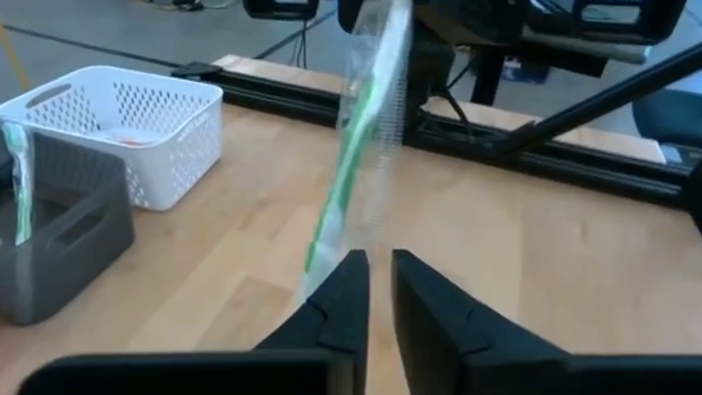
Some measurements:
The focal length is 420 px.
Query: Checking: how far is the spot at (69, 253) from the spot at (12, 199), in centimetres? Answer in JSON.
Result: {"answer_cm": 18.3}
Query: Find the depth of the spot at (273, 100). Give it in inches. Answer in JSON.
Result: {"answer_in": 24.2}
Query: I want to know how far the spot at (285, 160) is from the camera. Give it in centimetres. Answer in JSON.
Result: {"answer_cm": 51.9}
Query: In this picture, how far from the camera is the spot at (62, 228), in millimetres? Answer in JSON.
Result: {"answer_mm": 299}
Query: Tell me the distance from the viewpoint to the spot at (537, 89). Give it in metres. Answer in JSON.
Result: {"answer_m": 2.603}
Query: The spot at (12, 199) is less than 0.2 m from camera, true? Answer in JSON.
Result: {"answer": false}
